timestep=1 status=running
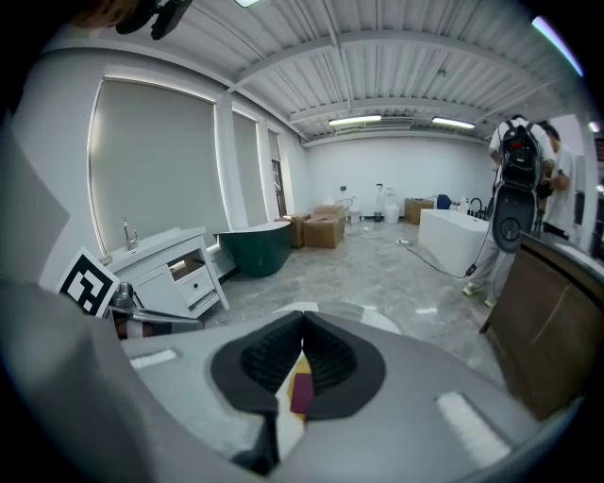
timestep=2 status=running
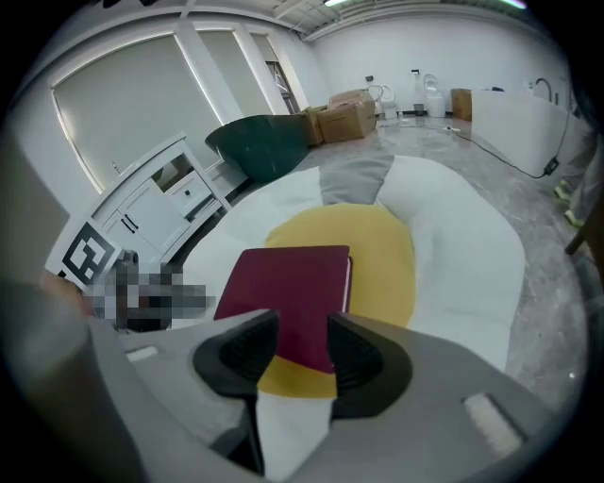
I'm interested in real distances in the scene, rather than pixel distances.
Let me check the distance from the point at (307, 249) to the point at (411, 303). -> about 0.16 m
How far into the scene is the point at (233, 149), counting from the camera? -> about 0.99 m
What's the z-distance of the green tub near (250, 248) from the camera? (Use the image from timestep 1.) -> about 1.33 m
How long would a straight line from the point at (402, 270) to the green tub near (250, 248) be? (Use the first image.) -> about 1.61 m
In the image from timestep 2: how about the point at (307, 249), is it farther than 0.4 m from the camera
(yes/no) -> no
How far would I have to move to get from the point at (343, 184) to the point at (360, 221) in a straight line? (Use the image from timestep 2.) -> about 0.19 m
